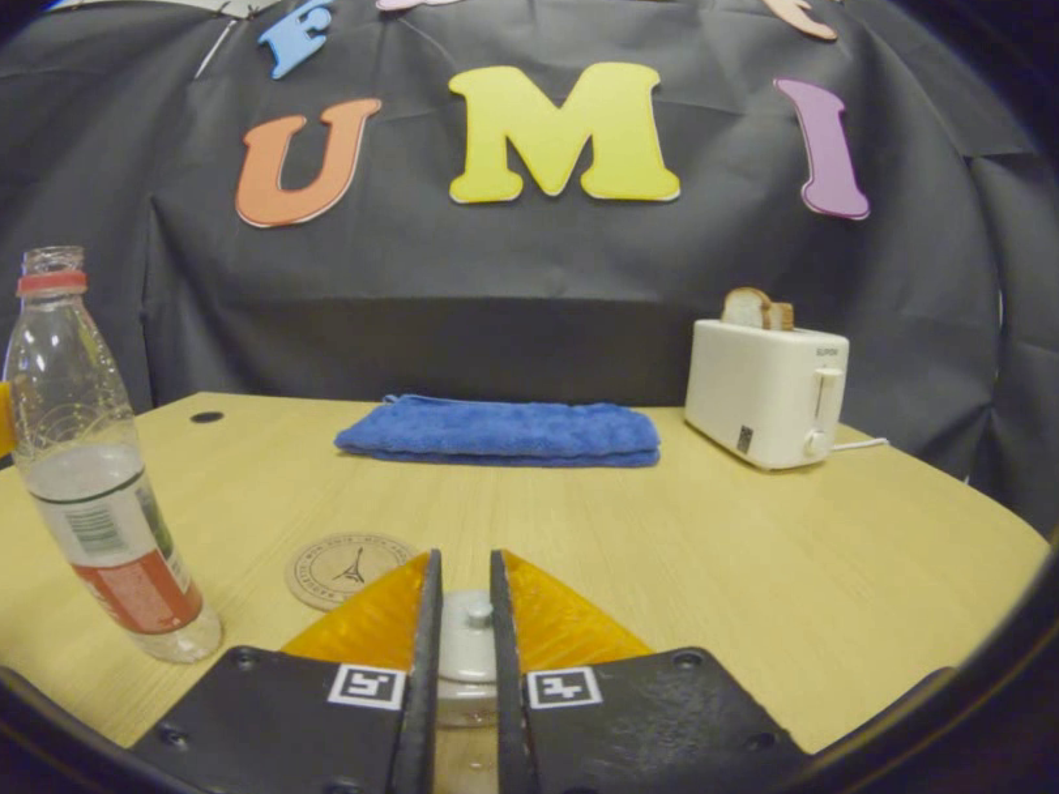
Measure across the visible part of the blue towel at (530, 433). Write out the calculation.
Real span ≈ 35.5 cm
Opposite edges: (352, 426), (659, 439)
Span in pixels = √((659 − 352)² + (439 − 426)²) = 307 px
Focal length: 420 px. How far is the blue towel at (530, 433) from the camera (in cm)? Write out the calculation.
Distance from the camera = focal length × real span ÷ span in pixels = 420 × 35.5 ÷ 307 = 48.6 cm
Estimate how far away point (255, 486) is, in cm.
36.6
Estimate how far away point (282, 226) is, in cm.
67.7
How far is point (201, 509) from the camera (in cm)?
30.7
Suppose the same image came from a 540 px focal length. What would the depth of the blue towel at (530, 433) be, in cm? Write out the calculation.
Distance from the camera = focal length × real span ÷ span in pixels = 540 × 35.5 ÷ 307 = 62.4 cm
